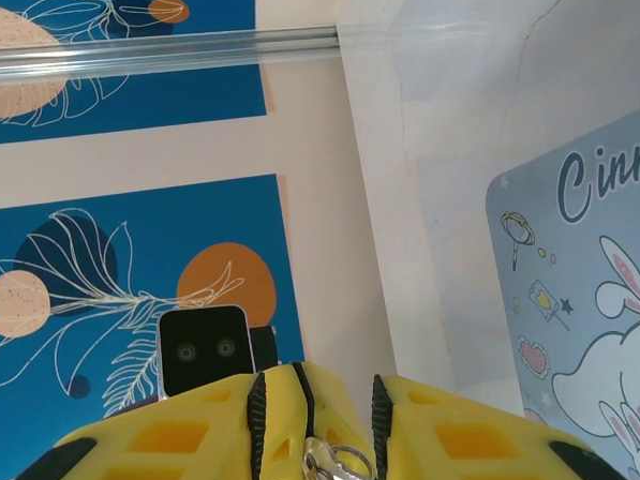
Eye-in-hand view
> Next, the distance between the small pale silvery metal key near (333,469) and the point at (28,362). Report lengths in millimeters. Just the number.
712
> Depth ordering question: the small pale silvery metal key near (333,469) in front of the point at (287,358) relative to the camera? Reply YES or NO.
YES
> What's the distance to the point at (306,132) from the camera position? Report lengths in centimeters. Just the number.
75.0
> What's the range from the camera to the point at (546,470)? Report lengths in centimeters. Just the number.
5.7
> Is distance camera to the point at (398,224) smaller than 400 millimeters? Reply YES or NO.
NO
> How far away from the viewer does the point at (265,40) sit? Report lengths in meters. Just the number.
0.741
